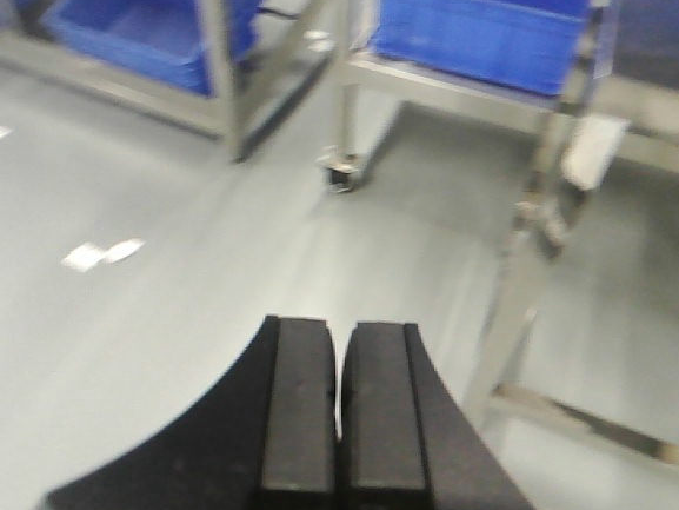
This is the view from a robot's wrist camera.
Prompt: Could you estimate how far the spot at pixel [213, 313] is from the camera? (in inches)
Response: 42.7 in

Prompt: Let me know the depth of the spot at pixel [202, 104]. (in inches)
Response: 52.7 in

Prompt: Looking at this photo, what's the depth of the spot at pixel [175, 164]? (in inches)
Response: 50.8 in

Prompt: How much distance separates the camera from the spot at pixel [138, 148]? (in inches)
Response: 54.4 in

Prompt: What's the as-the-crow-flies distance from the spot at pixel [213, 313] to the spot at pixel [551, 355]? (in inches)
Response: 24.6 in

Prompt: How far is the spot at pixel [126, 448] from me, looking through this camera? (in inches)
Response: 37.9 in

